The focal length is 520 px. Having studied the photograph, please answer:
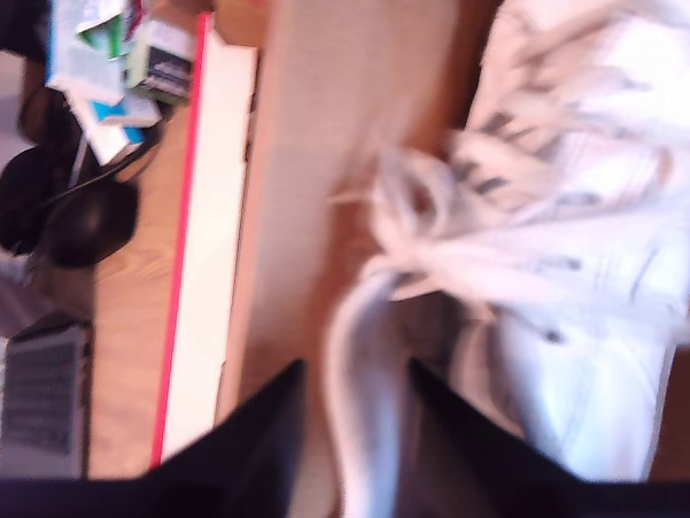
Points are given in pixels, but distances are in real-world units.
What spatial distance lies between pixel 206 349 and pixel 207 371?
1.5 centimetres

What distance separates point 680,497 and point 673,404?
0.451 ft

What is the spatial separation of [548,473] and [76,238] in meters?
0.61

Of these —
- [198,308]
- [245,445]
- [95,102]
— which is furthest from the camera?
[95,102]

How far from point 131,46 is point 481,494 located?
460mm

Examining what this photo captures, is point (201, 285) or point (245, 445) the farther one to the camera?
point (201, 285)

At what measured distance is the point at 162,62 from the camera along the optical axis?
1.396 ft

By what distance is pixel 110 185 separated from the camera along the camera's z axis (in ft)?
1.84

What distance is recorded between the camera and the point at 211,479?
77 mm

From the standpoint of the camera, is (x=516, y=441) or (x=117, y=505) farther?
(x=516, y=441)

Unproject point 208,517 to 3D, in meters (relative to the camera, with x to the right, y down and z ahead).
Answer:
(-0.017, 0.033, 0.066)

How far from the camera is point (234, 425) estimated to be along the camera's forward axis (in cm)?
9.5

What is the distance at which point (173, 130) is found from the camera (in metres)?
0.49

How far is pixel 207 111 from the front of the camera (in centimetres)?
36.2

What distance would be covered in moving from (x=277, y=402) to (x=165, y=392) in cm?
27.4

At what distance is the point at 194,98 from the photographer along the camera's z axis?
1.190ft

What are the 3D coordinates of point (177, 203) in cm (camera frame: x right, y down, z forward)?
(-15.0, -4.9, 46.9)

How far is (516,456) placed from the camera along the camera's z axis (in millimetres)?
84

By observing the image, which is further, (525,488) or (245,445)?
(245,445)

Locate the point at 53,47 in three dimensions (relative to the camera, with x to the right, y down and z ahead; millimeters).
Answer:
(-230, -167, 417)

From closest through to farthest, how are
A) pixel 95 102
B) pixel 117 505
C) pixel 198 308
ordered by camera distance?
pixel 117 505 < pixel 198 308 < pixel 95 102

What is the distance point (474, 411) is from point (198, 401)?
286mm

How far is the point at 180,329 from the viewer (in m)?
0.35
